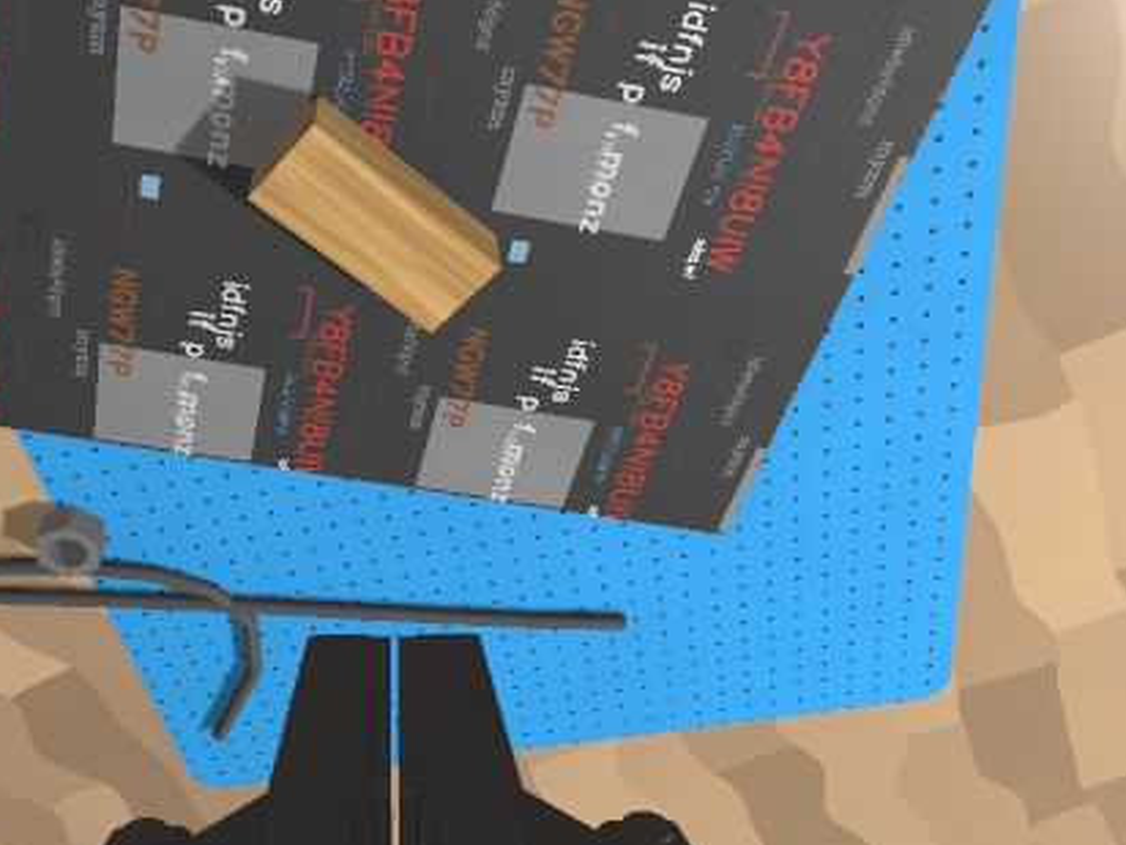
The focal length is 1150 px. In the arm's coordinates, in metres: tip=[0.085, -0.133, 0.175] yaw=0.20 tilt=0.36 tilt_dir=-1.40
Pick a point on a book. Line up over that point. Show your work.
Book: pixel (438, 6)
Spot straight below the gripper: (397, 191)
Gap right in the picture: about 0.010 m
Gap up in the picture: about 0.037 m
Picture right, in the arm's axes = (cos(yaw), sin(yaw)) = (cos(0.20), sin(0.20)) = (0.980, 0.199)
Picture up, in the arm's axes = (-sin(yaw), cos(yaw)) = (-0.199, 0.980)
Move = gap right * picture right + gap up * picture up = 0.010 * (0.980, 0.199) + 0.037 * (-0.199, 0.980) = (0.002, 0.038) m
Goal = tip + move = (0.085, -0.133) + (0.002, 0.038) = (0.087, -0.095) m
Distance to move = sqrt(0.002^2 + 0.038^2) = 0.038 m
Lined up before moving (within 0.02 m)? 0.038 >= 0.02, so no
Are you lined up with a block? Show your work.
Block: pixel (375, 217)
Spot straight below the gripper: (397, 191)
Gap right in the picture: about -0.004 m
Gap up in the picture: about -0.006 m
Picture right, in the arm's axes = (cos(yaw), sin(yaw)) = (cos(0.20), sin(0.20)) = (0.980, 0.199)
Picture up, in the arm's axes = (-sin(yaw), cos(yaw)) = (-0.199, 0.980)
Move = gap right * picture right + gap up * picture up = -0.004 * (0.980, 0.199) + (-0.006) * (-0.199, 0.980) = (-0.003, -0.007) m
Goal = tip + move = (0.085, -0.133) + (-0.003, -0.007) = (0.082, -0.140) m
Distance to move = sqrt((-0.003)^2 + (-0.007)^2) = 0.008 m
Lined up (within 0.02 m)? 0.008 < 0.02, so yes
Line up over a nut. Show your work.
Nut: pixel (69, 553)
Spot straight below the gripper: (397, 191)
Gap right in the picture: about -0.105 m
Gap up in the picture: about -0.147 m
Picture right, in the arm's axes = (cos(yaw), sin(yaw)) = (cos(0.20), sin(0.20)) = (0.980, 0.199)
Picture up, in the arm's axes = (-sin(yaw), cos(yaw)) = (-0.199, 0.980)
Move = gap right * picture right + gap up * picture up = -0.105 * (0.980, 0.199) + (-0.147) * (-0.199, 0.980) = (-0.074, -0.165) m
Goal = tip + move = (0.085, -0.133) + (-0.074, -0.165) = (0.011, -0.298) m
Distance to move = sqrt((-0.074)^2 + (-0.165)^2) = 0.181 m
Lined up before moving (within 0.02 m)? 0.181 >= 0.02, so no
